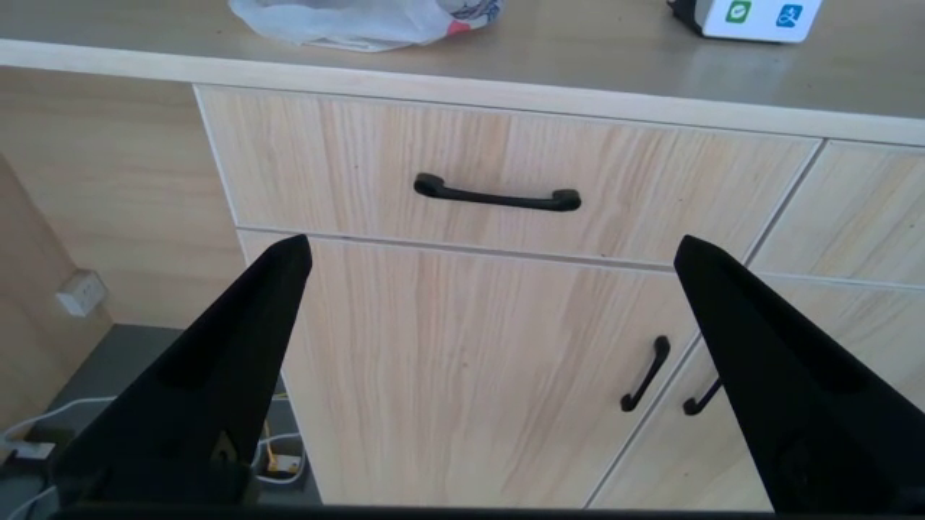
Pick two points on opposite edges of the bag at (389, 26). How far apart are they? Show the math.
Physical span ≈ 16.7 cm
Edge pixels: (250, 26), (482, 26)
Span in the image = 482 - 250 = 232 px
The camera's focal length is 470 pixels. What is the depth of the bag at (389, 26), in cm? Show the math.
Depth = focal length · physical span / span in the image = 470 · 16.7 / 232 = 33.8 cm
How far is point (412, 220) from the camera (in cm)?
40.0
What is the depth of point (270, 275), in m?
0.102
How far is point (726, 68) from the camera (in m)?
0.362
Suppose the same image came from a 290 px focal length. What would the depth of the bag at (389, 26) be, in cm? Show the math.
Depth = focal length · physical span / span in the image = 290 · 16.7 / 232 = 20.9 cm
